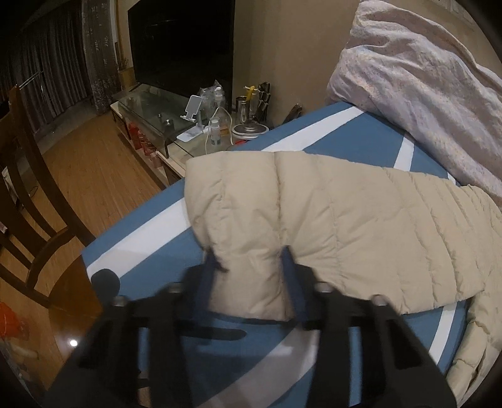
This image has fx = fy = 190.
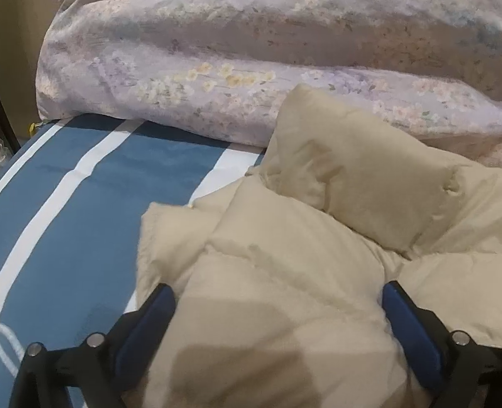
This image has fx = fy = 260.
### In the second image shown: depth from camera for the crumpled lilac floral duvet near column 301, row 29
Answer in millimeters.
That's 144mm.

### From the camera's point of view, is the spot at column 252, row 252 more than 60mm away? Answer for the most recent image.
yes

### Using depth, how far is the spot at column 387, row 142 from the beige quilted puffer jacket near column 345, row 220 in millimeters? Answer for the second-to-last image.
Roughly 236mm in a straight line.

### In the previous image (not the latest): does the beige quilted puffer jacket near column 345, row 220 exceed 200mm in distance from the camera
no

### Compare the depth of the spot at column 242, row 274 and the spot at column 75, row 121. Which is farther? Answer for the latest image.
The spot at column 75, row 121 lies farther out.

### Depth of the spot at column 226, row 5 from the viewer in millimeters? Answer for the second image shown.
147mm or so.

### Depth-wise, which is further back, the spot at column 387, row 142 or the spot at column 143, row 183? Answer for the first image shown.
That's the spot at column 143, row 183.

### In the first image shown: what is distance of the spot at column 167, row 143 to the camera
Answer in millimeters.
I'd say 741mm.

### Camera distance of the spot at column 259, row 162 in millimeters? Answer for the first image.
157mm or so.

